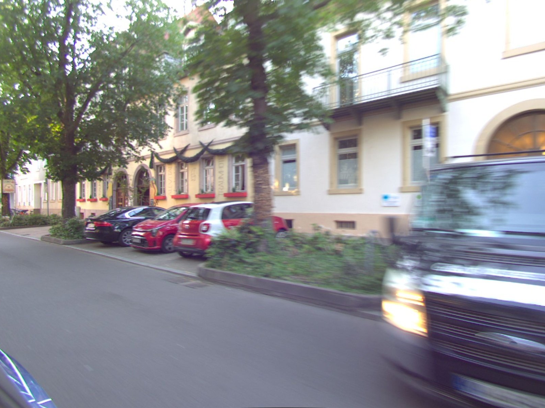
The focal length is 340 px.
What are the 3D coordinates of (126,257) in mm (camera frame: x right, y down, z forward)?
(-4299, 1525, 10185)

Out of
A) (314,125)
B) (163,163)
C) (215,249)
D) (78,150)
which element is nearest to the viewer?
(314,125)

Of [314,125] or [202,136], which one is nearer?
[314,125]

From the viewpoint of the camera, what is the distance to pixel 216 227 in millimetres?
8902

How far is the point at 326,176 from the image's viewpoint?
13.0 m

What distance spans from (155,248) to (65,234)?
6105 millimetres

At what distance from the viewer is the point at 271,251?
7237 mm

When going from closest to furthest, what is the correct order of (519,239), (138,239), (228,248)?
1. (519,239)
2. (228,248)
3. (138,239)

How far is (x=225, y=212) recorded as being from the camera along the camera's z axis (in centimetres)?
920

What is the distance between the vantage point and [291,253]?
7.87 meters

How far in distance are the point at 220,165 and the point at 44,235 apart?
9322 millimetres

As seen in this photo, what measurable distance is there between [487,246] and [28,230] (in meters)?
24.1

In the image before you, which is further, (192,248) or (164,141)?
(164,141)

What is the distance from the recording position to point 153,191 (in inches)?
856

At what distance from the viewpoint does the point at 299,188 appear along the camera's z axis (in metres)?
14.0

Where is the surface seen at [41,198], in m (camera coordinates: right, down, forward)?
(-26.63, -0.66, 40.28)

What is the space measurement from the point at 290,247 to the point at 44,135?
11.0 metres

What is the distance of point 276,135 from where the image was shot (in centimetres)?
692

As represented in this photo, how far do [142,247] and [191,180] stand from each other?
29.2 ft

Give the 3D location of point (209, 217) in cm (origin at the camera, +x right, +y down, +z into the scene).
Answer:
(-163, 34, 896)

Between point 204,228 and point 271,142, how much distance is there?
3.04 meters

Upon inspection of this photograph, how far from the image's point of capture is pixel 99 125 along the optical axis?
13.1 metres

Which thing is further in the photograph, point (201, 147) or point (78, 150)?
point (201, 147)
